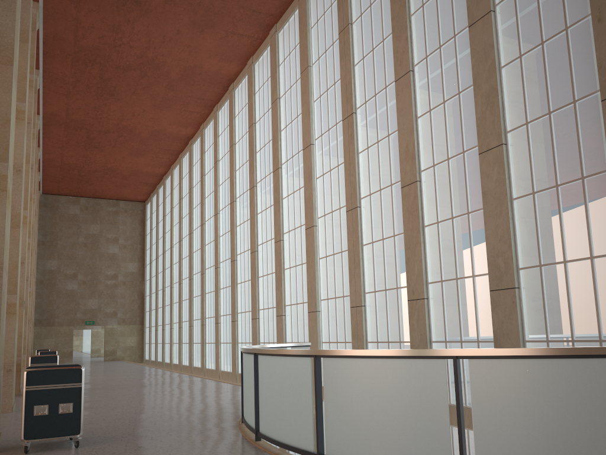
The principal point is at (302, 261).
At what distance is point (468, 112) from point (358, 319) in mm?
7738

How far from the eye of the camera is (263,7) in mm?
24656

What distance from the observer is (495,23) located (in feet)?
43.3

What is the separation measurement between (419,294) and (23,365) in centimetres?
2210

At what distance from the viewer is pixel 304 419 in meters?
8.29

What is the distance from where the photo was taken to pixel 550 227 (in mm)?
11590

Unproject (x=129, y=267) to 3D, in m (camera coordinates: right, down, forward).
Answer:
(-18.93, 0.61, 57.07)

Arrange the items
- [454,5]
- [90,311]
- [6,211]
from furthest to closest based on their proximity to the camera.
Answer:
1. [90,311]
2. [454,5]
3. [6,211]

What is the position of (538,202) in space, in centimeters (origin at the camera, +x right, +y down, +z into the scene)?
(535, -135, 1191)

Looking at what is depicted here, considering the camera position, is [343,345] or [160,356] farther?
[160,356]

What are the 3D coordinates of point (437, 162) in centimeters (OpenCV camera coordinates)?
(385, -287, 1506)

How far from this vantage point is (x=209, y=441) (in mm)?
10224

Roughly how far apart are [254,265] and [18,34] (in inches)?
661

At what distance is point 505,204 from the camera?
12560 millimetres

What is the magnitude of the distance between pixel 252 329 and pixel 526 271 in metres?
17.5

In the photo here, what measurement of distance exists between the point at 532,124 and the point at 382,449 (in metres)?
8.76

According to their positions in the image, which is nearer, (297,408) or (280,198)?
(297,408)

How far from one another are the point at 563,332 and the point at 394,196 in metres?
7.19

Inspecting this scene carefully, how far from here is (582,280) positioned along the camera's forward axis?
10.9 meters

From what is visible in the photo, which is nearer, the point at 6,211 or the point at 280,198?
the point at 6,211

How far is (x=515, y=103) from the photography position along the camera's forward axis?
1260cm

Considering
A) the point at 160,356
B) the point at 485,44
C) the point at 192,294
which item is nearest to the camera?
the point at 485,44

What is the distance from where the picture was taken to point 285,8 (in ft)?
81.3
